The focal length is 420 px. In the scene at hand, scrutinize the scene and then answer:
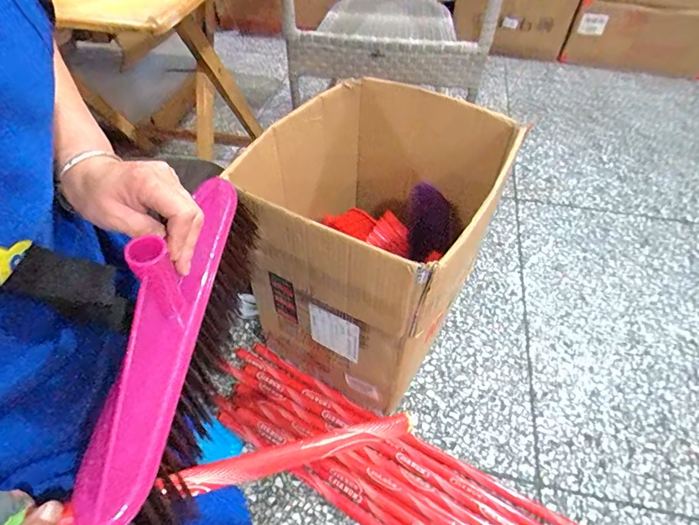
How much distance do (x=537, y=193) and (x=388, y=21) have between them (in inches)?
27.78

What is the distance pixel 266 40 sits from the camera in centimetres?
197.5

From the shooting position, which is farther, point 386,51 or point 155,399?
point 386,51

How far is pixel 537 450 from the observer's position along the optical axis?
2.797 feet

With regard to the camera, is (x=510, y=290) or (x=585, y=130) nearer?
(x=510, y=290)

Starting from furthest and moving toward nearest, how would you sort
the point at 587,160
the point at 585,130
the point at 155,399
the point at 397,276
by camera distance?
1. the point at 585,130
2. the point at 587,160
3. the point at 397,276
4. the point at 155,399

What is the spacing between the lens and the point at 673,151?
153.1cm

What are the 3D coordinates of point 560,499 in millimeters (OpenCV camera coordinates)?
(395, 444, 796)

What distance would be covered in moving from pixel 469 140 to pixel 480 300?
0.45 meters

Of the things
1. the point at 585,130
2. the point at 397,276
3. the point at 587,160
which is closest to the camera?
the point at 397,276

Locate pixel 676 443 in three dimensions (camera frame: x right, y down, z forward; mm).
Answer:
(664, 367, 868)

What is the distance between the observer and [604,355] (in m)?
1.00

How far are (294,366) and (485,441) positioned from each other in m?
0.43

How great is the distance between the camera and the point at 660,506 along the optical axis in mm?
795

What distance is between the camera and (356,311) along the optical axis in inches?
24.99

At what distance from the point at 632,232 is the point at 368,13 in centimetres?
106.2

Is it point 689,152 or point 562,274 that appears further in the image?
point 689,152

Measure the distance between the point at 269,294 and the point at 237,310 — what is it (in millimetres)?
239

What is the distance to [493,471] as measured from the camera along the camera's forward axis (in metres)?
0.82

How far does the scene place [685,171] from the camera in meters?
1.48

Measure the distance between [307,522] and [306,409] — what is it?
0.20 meters

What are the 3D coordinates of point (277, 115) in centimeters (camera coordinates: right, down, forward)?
(-28.0, -56.6, 162.4)

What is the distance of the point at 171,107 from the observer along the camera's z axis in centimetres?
143.4
